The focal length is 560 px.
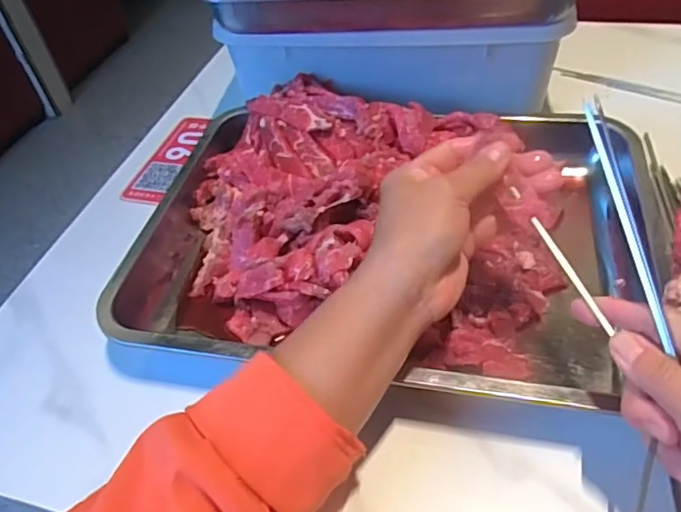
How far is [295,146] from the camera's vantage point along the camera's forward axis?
19.92 inches

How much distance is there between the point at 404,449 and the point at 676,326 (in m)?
0.17

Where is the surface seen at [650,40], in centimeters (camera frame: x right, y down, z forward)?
(37.8, -26.3, 68.2)

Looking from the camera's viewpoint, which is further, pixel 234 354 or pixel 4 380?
pixel 4 380

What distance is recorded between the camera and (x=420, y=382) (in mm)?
339

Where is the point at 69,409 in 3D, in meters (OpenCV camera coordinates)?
(-0.196, 0.111, 0.405)

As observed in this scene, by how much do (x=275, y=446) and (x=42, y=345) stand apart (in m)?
0.27

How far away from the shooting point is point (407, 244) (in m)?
0.30

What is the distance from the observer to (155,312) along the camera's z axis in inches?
16.95

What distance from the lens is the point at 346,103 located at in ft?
1.67

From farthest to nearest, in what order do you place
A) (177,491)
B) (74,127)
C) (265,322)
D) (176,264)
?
(74,127) → (176,264) → (265,322) → (177,491)

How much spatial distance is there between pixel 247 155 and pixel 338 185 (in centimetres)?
11.1

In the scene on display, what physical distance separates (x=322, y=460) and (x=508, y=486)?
0.410ft

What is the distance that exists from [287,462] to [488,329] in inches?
7.42

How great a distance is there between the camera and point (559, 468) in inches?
13.27

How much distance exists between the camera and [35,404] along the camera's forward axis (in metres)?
0.41

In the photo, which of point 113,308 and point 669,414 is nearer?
point 669,414

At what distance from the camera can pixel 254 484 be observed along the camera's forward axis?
0.27 metres

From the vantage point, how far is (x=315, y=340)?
0.991 ft

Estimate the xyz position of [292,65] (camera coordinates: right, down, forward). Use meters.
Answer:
(-0.047, -0.187, 0.545)

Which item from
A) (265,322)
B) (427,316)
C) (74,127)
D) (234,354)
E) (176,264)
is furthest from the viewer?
(74,127)

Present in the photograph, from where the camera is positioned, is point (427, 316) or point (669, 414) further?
point (427, 316)

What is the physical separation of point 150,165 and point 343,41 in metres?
0.24
